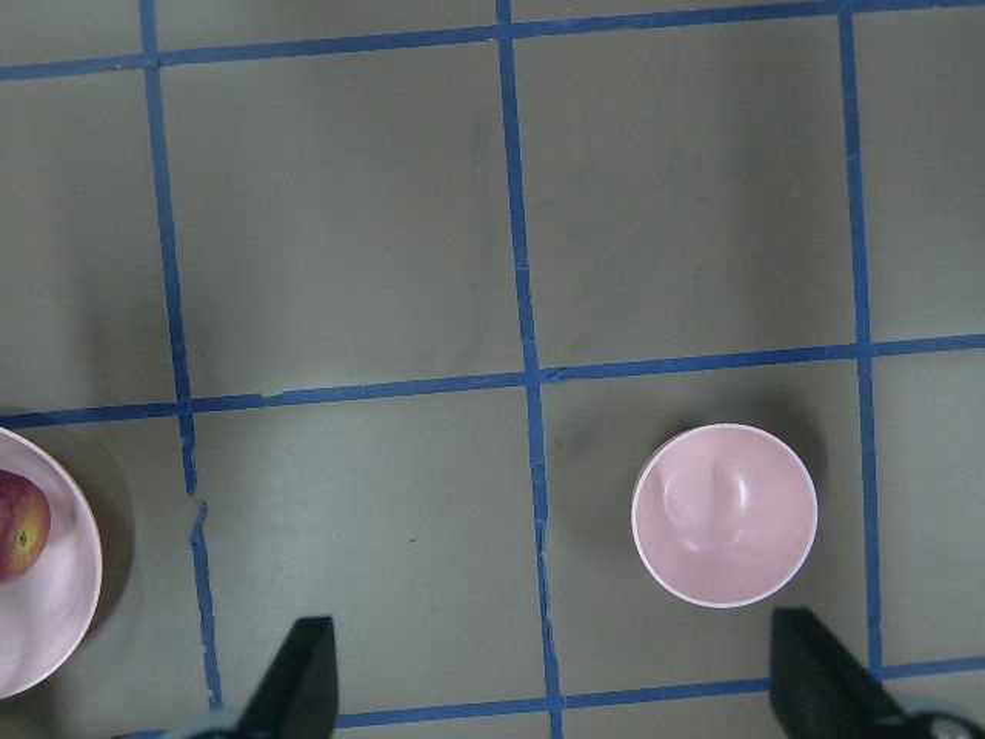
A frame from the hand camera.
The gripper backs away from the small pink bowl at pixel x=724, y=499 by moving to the left.
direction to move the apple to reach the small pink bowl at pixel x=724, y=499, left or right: right
